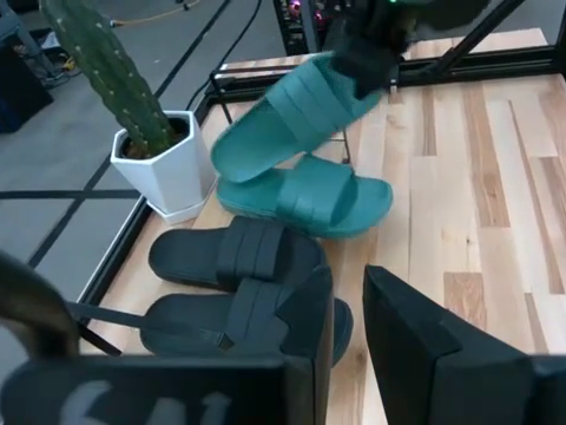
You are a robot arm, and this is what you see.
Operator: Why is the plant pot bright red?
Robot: It isn't red; it's white.
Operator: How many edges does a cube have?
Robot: 12 edges
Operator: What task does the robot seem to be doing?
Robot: Arranging pairs of sandals
Operator: what depth is the teal slide at 294,106 at
Give it in cm. Tell me briefly.
Robot: 44.1 centimeters from the camera.
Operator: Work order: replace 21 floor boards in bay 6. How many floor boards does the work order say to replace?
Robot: 21 floor boards
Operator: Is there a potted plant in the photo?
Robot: Yes, there is a cactus in a pot.
Operator: Depth estimate for point 99,64, please. Give it in cm. Tell me briefly.
Robot: 51.1 centimeters from the camera.
